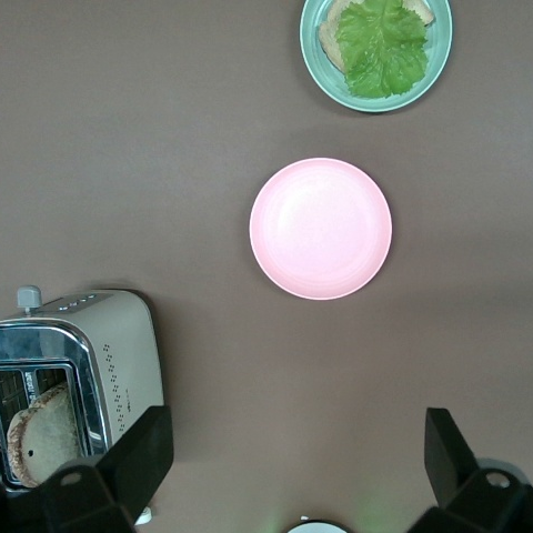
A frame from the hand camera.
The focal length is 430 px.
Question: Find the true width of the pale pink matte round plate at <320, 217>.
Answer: 198mm.

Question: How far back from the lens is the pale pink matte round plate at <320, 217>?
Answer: 621mm.

